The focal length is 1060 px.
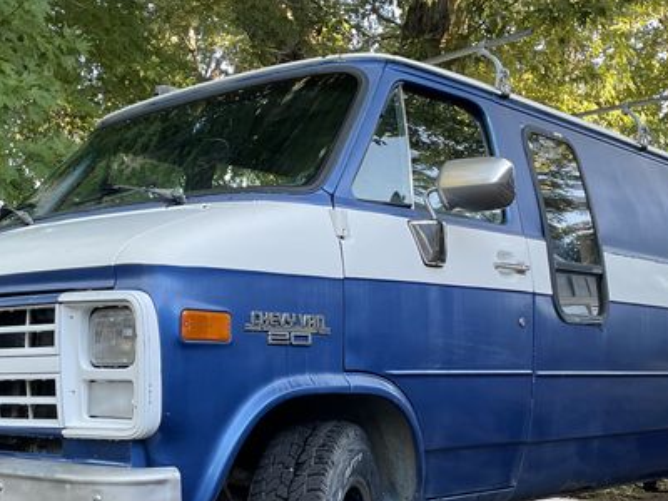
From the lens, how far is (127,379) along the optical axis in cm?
312

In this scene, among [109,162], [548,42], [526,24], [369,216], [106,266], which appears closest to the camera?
[106,266]

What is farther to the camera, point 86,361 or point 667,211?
point 667,211

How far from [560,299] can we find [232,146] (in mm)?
1697

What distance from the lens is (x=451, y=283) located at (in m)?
4.22

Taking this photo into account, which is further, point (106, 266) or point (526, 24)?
point (526, 24)

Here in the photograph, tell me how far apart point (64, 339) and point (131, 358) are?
8.7 inches

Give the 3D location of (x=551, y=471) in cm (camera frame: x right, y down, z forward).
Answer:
(102, 104, 489)

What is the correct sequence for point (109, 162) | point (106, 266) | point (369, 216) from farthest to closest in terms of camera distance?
point (109, 162)
point (369, 216)
point (106, 266)

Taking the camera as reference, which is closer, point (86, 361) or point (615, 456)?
point (86, 361)

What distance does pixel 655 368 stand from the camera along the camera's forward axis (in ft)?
18.3

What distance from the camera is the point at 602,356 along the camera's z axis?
5140 mm

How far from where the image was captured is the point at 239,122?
4439mm

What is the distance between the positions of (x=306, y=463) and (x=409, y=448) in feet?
2.22

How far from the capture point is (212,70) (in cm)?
1475

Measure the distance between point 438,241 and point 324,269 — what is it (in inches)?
26.6

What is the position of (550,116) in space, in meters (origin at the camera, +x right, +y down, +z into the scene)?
(1.08, -0.67, 5.33)

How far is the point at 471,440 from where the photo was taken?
4307 millimetres

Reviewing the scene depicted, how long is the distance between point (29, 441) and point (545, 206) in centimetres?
267

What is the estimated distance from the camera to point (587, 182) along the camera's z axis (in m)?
5.42

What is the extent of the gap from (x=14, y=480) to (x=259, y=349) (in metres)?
0.86

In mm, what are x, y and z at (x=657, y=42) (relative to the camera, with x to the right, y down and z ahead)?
(4406, -2819, 14647)

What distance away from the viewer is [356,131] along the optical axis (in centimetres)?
407
